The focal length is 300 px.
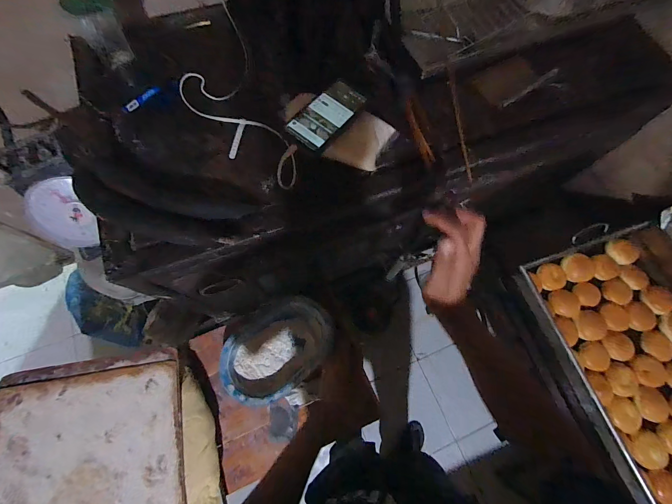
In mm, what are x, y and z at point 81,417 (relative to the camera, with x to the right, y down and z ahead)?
(-629, 409, 731)

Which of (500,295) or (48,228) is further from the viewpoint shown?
(500,295)

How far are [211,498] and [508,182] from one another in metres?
1.253

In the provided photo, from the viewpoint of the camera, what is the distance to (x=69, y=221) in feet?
2.399

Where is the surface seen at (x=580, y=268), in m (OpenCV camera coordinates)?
(0.769, 0.051, 0.933)

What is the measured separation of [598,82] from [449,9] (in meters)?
0.388

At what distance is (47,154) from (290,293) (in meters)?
0.680

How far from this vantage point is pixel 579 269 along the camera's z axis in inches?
36.64

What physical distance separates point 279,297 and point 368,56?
675 millimetres

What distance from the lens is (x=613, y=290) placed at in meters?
0.931

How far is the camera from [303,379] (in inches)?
33.56

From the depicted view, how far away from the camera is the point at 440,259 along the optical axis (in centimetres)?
37.2

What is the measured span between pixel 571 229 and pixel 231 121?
105.0 centimetres

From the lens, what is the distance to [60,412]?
726 millimetres

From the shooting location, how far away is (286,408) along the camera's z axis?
87.8 cm

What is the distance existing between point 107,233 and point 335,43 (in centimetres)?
51.7

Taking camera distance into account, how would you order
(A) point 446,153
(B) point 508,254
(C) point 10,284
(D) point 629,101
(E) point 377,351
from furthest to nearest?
(C) point 10,284 → (E) point 377,351 → (B) point 508,254 → (D) point 629,101 → (A) point 446,153

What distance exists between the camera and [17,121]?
2.783ft

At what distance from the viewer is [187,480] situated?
74.5 centimetres

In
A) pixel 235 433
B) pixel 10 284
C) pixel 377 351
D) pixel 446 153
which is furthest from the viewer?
pixel 10 284

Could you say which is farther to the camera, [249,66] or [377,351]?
[377,351]

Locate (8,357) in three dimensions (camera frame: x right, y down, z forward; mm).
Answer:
(-1510, 485, 1364)

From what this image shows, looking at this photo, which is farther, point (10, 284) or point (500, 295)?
point (10, 284)
